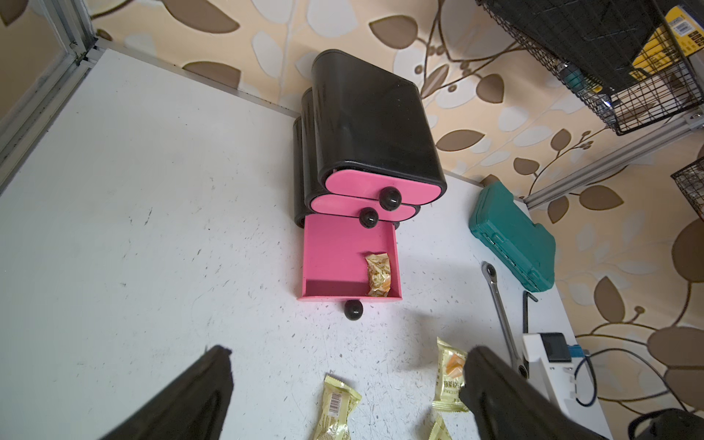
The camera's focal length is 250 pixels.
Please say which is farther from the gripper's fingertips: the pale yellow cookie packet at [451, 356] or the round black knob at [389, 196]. the pale yellow cookie packet
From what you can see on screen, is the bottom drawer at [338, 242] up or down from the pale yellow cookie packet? up
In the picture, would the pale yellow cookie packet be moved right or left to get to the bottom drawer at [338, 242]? left
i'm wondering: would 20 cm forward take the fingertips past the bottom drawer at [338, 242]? no
